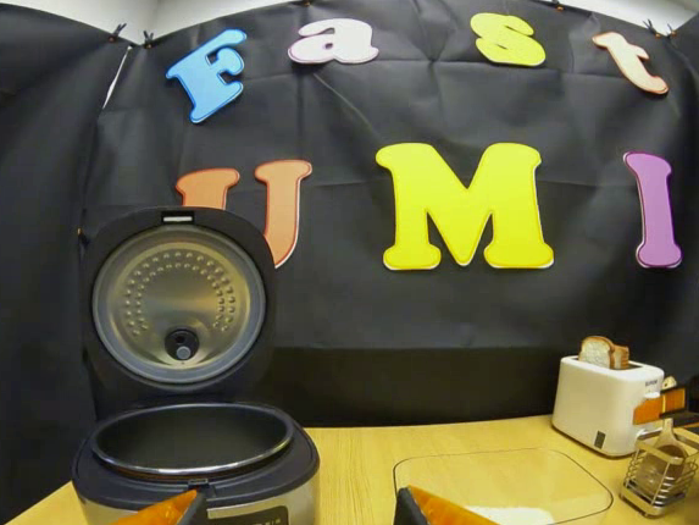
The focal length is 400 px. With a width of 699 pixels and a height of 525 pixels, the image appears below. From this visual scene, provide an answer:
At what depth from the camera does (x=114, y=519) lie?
0.168 meters

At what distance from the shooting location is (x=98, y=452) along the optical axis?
21.9 cm

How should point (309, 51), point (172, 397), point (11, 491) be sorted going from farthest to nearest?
point (309, 51) > point (11, 491) > point (172, 397)

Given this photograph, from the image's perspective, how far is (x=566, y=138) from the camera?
2.281 feet

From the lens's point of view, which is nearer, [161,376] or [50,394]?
[161,376]

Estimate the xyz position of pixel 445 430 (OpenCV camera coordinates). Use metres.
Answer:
(0.194, 0.355, 0.661)

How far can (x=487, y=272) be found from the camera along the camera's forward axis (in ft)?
2.304

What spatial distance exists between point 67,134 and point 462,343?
1108mm

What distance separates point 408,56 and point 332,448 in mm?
957

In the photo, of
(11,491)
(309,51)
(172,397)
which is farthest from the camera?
(309,51)

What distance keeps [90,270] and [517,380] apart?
0.741 meters

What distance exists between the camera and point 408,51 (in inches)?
31.42

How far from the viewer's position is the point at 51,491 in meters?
0.551

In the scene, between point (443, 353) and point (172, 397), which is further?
point (443, 353)

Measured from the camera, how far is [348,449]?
57.3 centimetres

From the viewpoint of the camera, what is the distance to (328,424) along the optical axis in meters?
0.715

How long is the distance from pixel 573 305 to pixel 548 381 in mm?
180

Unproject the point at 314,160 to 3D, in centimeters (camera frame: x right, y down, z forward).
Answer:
(-7.0, -25.1, 80.6)

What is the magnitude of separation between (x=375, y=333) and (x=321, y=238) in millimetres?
235

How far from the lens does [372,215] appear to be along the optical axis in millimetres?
756

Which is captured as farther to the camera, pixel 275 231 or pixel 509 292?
pixel 275 231

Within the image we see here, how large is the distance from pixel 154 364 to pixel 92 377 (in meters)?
0.554

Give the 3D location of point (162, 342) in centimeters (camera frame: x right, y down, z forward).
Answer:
(-21.1, 9.7, 39.3)
